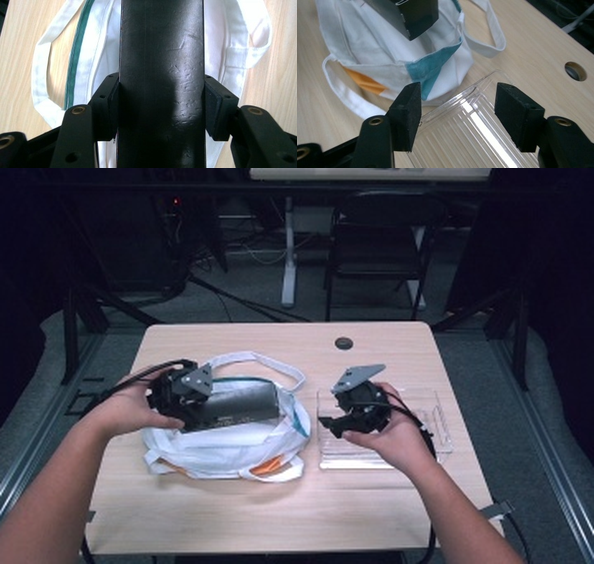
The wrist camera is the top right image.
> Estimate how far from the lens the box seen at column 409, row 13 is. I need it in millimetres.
146 millimetres
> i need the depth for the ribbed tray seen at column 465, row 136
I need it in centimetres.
23.9 centimetres
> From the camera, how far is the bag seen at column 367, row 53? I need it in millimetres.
256 millimetres
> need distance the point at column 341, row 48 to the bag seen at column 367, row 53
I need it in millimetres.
37 millimetres
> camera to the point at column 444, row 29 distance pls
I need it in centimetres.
26.6 centimetres
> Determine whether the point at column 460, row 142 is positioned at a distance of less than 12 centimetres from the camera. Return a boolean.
false
